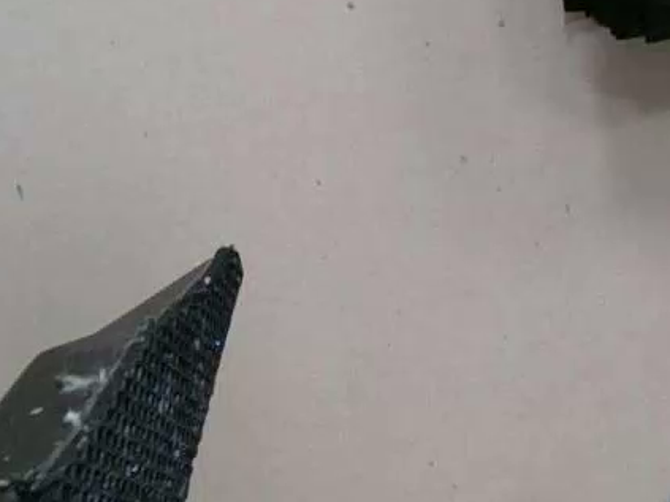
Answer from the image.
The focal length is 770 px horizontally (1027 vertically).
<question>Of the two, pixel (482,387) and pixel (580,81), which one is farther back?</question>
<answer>pixel (482,387)</answer>
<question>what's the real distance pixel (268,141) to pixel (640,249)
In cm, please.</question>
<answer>roughly 29.1 cm</answer>
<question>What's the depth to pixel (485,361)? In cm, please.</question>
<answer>roughly 61.8 cm</answer>
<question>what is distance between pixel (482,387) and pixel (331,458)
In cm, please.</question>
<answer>roughly 13.3 cm</answer>
